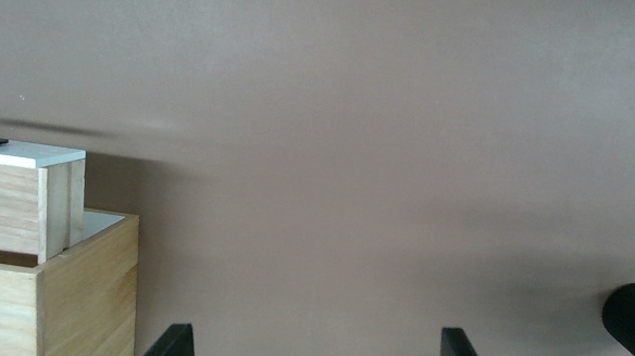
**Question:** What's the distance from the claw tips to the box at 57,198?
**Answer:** 0.392 m

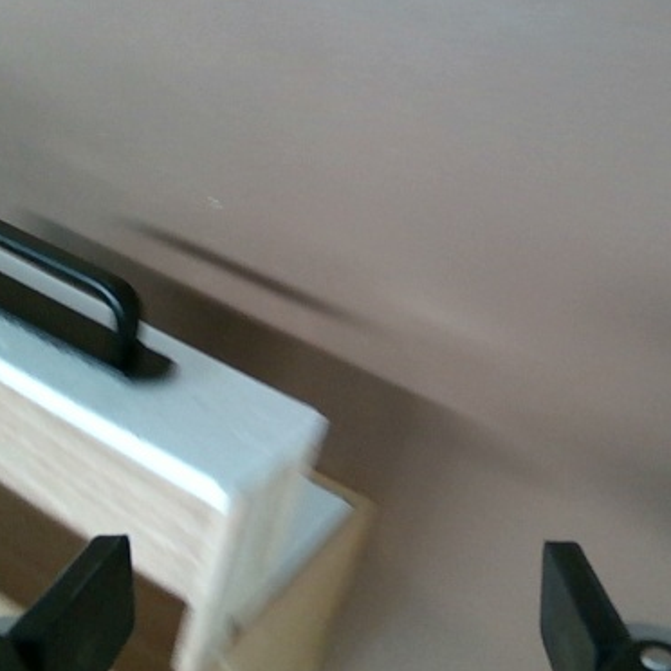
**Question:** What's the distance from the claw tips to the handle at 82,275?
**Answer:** 0.190 m

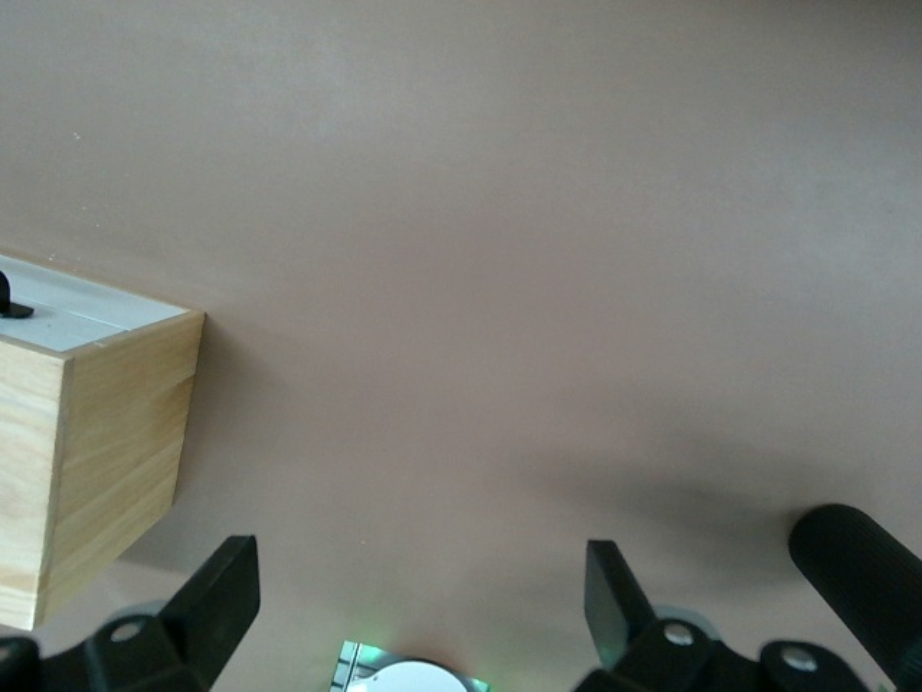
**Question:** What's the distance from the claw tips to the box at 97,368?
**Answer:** 0.414 m

